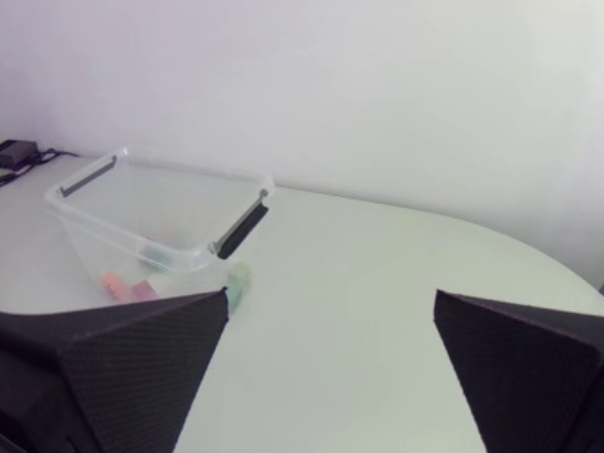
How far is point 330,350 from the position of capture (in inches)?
16.52

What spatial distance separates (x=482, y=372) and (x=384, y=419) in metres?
0.32

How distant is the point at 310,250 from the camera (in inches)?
23.29

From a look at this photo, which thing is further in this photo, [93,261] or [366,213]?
[366,213]

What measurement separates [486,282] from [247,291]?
0.41m

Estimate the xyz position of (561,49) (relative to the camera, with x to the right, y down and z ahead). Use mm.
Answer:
(518, -360, 456)

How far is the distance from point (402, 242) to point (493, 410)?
57.2 cm

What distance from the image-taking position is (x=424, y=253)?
598mm

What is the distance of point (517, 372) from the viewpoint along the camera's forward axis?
0.203 ft

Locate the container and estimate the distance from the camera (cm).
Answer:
(76, 194), 41.2 cm

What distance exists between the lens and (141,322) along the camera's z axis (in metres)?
0.07

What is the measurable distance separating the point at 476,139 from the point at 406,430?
0.57 metres

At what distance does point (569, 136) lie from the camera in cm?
54.9

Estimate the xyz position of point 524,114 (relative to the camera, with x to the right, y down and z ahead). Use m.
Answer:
(0.460, -0.233, 0.559)

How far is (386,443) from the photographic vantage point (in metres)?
0.31

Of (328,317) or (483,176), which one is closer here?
(328,317)

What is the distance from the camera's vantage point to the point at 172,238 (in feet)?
1.76

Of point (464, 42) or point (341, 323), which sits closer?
point (341, 323)
